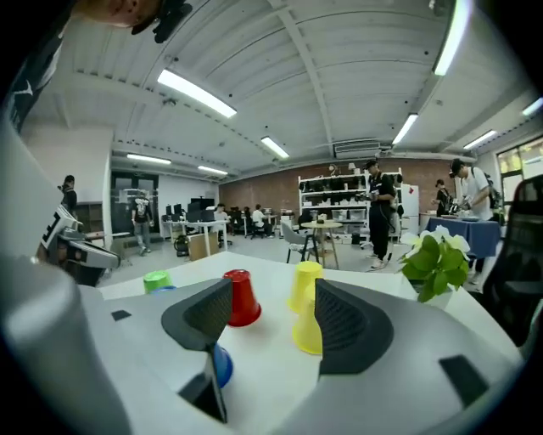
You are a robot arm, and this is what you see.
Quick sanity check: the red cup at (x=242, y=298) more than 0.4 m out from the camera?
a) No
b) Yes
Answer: a
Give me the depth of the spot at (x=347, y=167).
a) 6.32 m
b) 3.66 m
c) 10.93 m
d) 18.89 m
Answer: b
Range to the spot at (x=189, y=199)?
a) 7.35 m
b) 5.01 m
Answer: b
